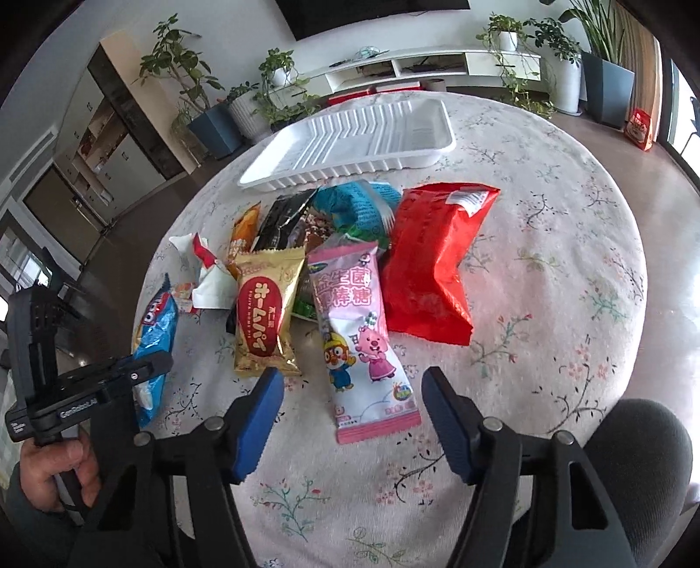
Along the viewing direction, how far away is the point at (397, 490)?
About 105 mm

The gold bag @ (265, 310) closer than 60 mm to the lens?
No

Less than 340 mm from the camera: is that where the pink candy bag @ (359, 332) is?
Yes

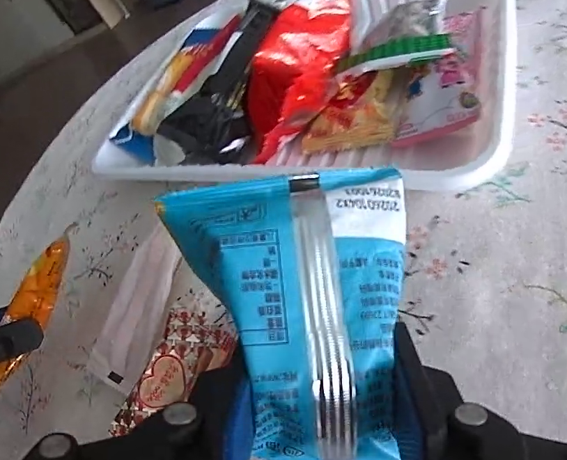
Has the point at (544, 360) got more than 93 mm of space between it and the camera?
Yes

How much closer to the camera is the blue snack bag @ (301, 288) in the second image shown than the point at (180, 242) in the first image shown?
160 mm

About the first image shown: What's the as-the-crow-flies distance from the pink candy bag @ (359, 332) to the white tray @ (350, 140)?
About 299 mm

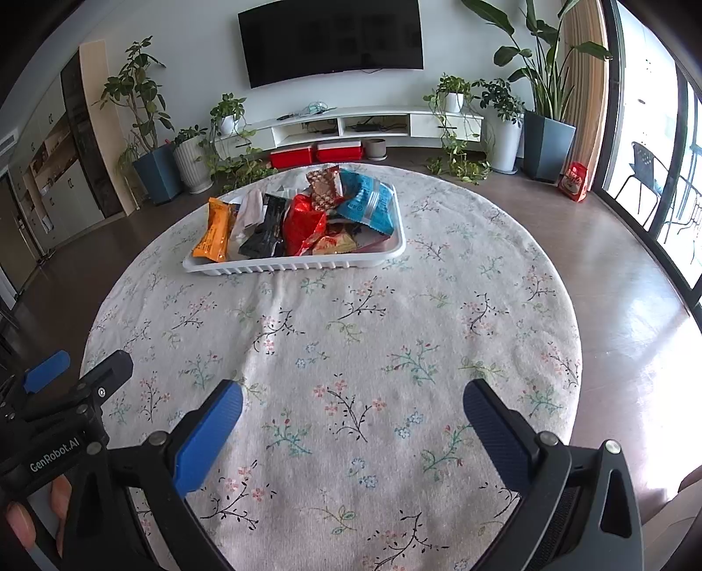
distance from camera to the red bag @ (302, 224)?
About 288 mm

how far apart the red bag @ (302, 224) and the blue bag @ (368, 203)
About 79 mm

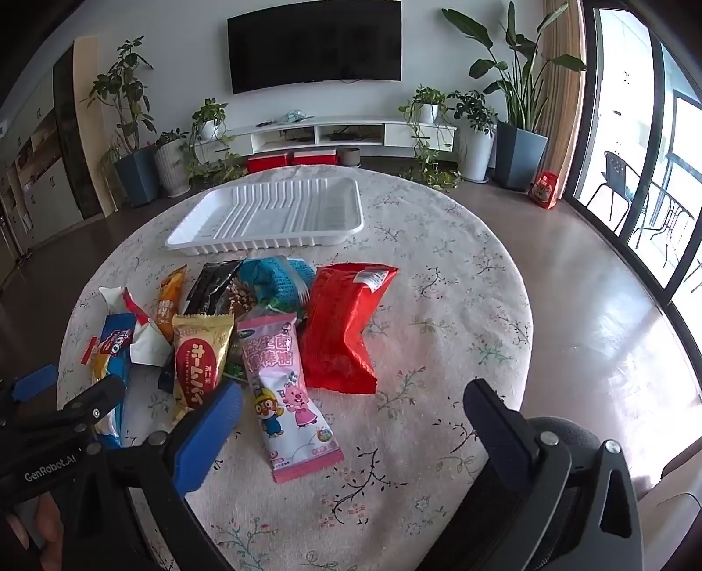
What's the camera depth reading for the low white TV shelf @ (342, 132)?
About 1703 mm

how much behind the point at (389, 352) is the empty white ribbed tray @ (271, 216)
About 160 mm

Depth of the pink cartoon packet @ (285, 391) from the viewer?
About 154 mm

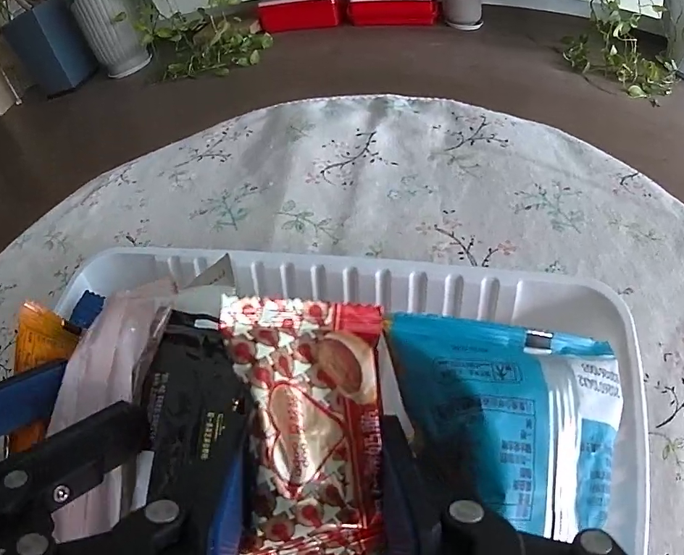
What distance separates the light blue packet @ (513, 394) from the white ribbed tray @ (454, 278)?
About 83 mm

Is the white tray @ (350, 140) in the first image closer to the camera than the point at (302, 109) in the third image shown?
Yes

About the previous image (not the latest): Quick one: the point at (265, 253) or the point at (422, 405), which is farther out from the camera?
The point at (265, 253)

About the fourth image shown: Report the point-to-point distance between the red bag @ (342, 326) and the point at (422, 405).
About 75 mm

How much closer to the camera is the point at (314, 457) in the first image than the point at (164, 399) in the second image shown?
38 mm

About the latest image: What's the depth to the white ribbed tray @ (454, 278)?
About 174 mm

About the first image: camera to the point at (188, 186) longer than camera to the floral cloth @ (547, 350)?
Yes

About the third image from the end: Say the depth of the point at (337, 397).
About 202 mm

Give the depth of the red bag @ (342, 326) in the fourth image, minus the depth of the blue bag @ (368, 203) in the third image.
-123 mm

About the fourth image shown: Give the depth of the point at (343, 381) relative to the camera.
About 168 mm

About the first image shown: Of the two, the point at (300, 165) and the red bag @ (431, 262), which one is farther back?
The point at (300, 165)

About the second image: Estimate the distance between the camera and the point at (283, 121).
About 203 mm

